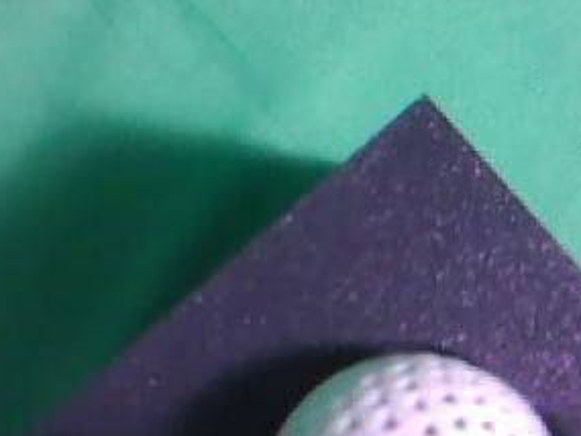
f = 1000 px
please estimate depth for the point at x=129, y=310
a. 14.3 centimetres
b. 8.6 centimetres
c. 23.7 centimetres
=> c
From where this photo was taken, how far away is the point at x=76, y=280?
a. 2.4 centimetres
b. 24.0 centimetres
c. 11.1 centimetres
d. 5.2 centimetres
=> b
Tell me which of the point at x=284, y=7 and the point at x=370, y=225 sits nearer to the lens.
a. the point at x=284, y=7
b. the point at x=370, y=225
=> b
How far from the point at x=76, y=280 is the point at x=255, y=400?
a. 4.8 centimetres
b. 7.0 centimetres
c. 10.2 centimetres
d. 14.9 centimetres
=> c
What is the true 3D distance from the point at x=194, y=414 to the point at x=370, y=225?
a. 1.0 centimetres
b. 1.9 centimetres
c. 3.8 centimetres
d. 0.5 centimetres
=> c
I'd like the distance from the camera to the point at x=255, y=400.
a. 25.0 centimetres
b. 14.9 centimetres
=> b
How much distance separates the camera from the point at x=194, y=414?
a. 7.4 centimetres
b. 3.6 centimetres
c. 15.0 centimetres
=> c
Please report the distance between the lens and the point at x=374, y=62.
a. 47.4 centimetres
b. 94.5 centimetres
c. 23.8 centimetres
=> c
